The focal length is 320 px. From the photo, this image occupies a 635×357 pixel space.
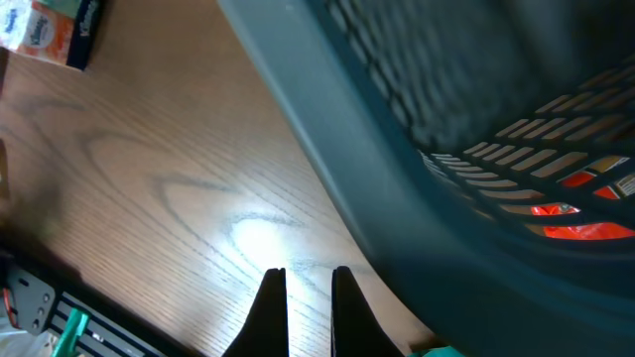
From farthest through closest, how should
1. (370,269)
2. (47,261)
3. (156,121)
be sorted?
(47,261)
(156,121)
(370,269)

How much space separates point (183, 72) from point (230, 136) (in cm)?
9.2

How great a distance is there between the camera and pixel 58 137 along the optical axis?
397 millimetres

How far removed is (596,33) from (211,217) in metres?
0.40

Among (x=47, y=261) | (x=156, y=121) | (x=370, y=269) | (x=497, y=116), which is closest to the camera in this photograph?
(x=497, y=116)

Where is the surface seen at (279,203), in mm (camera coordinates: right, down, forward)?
(-39, 29, 354)

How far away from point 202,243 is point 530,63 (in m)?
0.37

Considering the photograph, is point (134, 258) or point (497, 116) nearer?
point (497, 116)

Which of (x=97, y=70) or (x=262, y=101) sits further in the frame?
(x=97, y=70)

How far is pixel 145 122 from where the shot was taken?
375 mm

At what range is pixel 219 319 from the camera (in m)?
0.38

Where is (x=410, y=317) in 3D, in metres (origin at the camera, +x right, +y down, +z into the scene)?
(0.101, 0.148, 0.338)

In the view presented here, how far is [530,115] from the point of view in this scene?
280 millimetres

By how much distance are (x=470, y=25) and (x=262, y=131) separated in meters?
0.22

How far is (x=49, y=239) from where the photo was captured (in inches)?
16.11

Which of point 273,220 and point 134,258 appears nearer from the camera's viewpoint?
point 273,220

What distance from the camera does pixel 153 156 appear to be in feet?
1.24

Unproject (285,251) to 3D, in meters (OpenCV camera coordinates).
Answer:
(-0.032, 0.082, 0.356)

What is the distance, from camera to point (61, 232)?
406 mm

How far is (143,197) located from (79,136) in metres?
0.11

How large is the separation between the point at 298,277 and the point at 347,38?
25.2 cm

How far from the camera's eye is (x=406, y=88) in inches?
11.63

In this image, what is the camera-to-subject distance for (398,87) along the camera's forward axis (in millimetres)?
296
